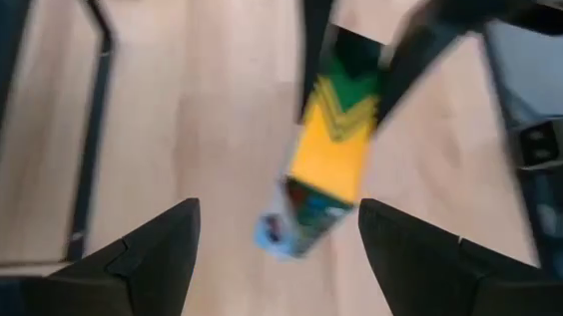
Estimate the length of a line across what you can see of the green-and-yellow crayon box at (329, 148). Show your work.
Actual size ≈ 2.6 cm
Opposite edges: (297, 136), (366, 162)
Size in pixels = √((366 − 297)² + (162 − 136)²) = 74 px
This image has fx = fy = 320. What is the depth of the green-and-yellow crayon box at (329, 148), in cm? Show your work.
Distance = focal length × actual size ÷ size in pixels = 320 × 2.6 ÷ 74 = 11.2 cm
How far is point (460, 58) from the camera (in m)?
0.357
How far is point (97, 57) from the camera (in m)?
0.306
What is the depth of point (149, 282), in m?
0.067
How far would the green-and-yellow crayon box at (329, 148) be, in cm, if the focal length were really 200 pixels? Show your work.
Distance = focal length × actual size ÷ size in pixels = 200 × 2.6 ÷ 74 = 7.0 cm
